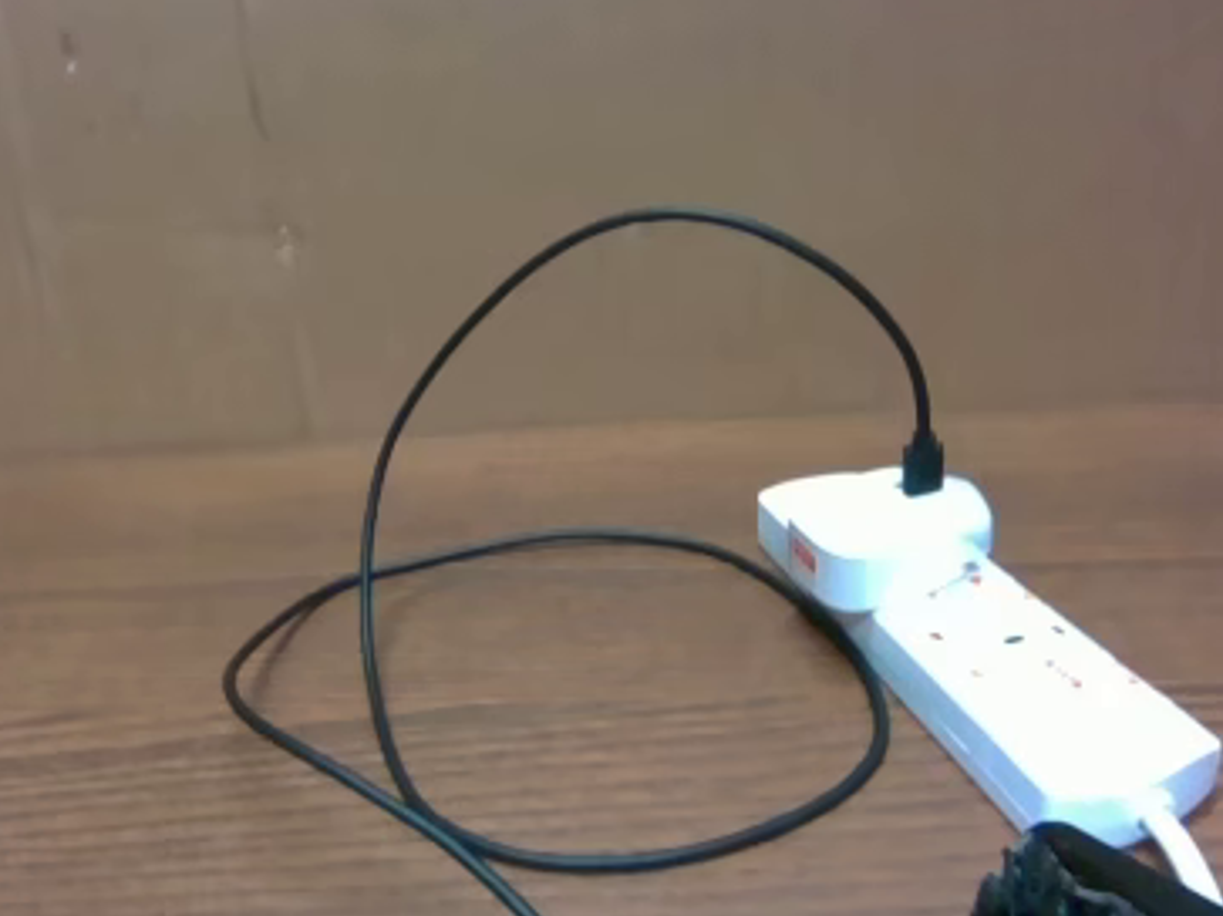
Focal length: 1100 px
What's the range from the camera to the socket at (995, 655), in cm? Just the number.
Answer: 35.9
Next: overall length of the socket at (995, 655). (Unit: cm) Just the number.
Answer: 10.5
